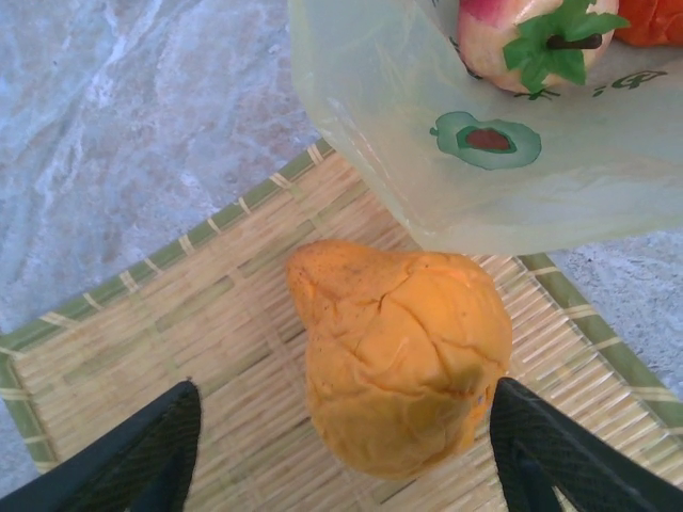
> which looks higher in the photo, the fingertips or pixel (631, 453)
The fingertips are higher in the photo.
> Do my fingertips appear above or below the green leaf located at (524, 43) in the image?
In the image, the fingertips are below the green leaf located at (524, 43).
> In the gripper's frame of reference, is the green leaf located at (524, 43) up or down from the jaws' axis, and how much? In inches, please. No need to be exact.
The TCP, moving up or down in the end effector's frame to center on the green leaf located at (524, 43), needs to go 3 in up.
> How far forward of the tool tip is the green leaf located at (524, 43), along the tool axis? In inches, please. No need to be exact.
About 4 in along the axis.
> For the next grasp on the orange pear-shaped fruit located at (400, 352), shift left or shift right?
The orange pear-shaped fruit located at (400, 352)? right.
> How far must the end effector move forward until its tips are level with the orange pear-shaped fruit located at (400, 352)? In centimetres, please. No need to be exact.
The orange pear-shaped fruit located at (400, 352) is 1 cm ahead.
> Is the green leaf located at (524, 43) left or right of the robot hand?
Right, that's it.
